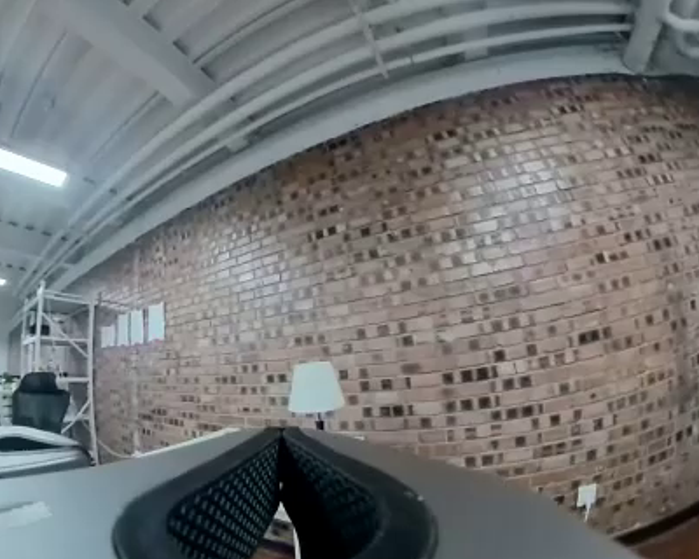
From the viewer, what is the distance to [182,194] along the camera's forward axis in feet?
6.112

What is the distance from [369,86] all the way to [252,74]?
0.763m

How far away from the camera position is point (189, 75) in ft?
3.937

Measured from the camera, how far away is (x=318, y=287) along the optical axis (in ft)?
4.394

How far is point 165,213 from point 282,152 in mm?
1198

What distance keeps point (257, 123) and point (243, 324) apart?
1.236 meters

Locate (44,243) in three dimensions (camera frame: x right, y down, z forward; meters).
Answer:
(-4.163, -0.625, 2.141)

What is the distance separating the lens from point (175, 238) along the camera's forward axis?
1776 millimetres

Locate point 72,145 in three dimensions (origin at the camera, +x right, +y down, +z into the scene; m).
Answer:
(-2.254, -1.247, 1.346)

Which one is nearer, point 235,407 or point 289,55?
point 289,55

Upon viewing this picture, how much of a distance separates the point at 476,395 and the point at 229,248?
1.558 m

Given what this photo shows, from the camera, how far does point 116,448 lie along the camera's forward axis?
4.979 ft

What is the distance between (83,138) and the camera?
1.350 meters

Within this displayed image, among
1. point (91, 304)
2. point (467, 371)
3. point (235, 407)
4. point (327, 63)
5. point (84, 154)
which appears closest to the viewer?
point (467, 371)

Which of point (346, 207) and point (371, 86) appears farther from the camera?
point (371, 86)

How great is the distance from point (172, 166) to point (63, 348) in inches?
111.03

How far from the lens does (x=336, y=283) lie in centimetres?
131.8

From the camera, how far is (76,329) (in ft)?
6.854

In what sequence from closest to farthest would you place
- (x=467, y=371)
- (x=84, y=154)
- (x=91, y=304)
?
(x=467, y=371), (x=84, y=154), (x=91, y=304)

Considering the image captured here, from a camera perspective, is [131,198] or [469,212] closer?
[469,212]

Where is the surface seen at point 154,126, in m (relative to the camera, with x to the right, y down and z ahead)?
(-1.460, -1.276, 1.573)

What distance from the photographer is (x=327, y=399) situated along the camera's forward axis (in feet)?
2.931

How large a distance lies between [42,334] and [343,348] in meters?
2.965
